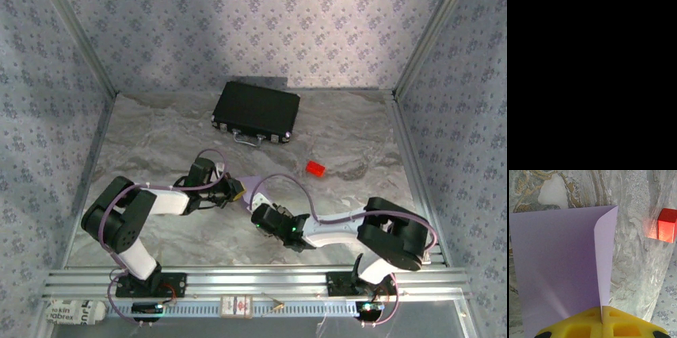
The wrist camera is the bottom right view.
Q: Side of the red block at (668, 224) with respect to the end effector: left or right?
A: Right.
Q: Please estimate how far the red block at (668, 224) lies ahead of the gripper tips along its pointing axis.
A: 20.3 centimeters.
